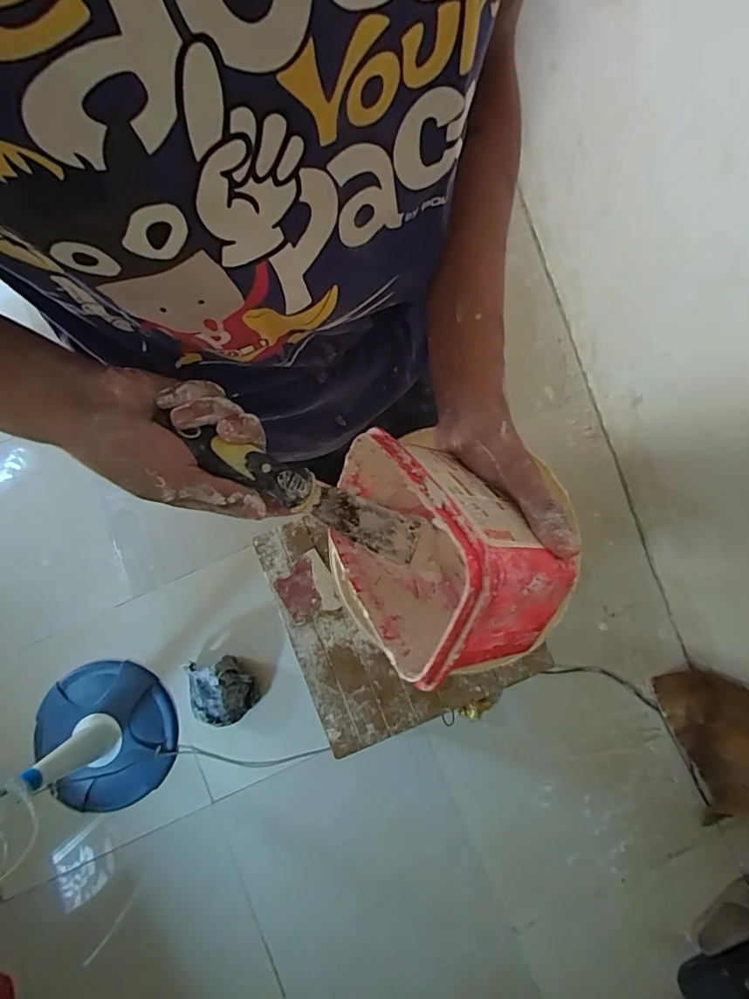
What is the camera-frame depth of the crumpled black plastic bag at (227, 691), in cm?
133.5
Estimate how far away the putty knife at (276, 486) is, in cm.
34.7
